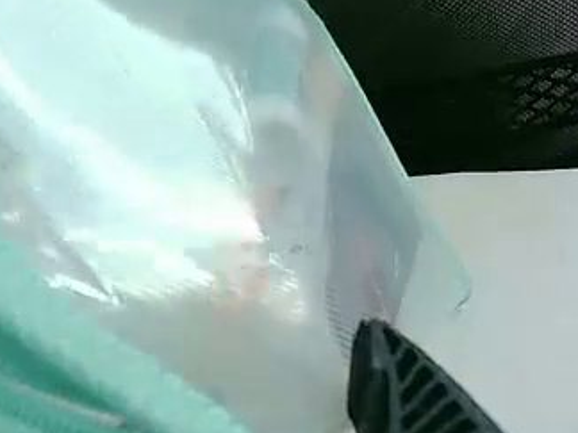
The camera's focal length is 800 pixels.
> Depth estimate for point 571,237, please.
18.1 in.
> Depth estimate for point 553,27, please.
28.9 in.
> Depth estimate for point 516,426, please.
13.8 in.
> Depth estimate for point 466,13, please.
29.0 in.
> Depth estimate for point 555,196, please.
19.6 in.
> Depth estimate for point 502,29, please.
29.3 in.
